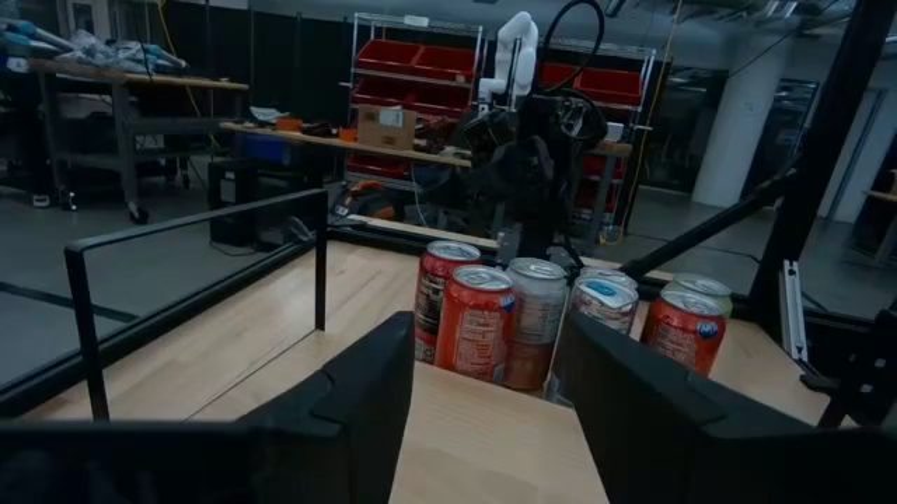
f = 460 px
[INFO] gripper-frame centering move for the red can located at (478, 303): right by 0.4in, then down by 4.4in
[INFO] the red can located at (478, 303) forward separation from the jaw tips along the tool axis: 9.7in
